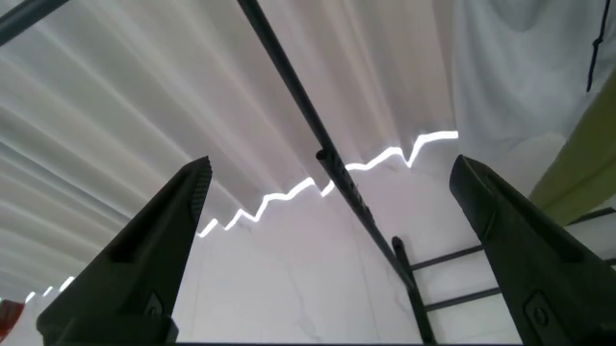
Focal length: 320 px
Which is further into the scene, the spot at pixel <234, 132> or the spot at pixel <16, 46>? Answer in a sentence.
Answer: The spot at pixel <234, 132> lies farther out.
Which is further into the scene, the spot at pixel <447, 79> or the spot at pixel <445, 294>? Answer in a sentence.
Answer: The spot at pixel <447, 79> lies farther out.
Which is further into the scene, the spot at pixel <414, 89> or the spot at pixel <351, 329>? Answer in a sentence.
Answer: The spot at pixel <414, 89> lies farther out.
